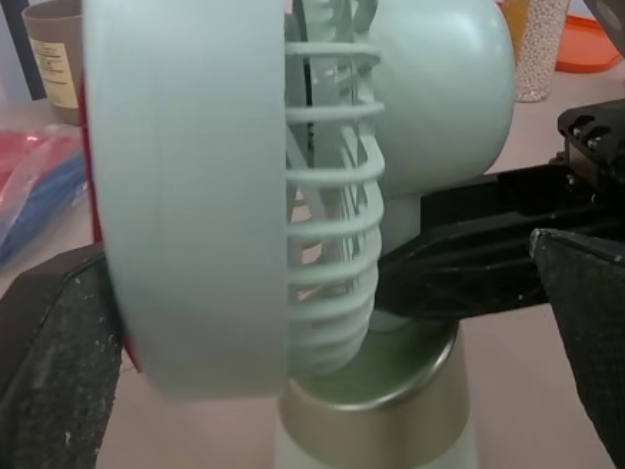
**Question:** So which is further, the spot at pixel (159, 309) or the spot at pixel (396, 436)?
**Answer:** The spot at pixel (396, 436).

**Question:** Find the distance between the spot at pixel (67, 395) and the camera. Measure in cm.
**Answer:** About 6.8 cm.

**Question:** the depth at the spot at pixel (175, 202) (cm)?
**Answer:** About 7.2 cm.

**Question:** Which is closer to where the photo was taken from, the spot at pixel (5, 25) or the spot at pixel (325, 55)?
**Answer:** The spot at pixel (325, 55).

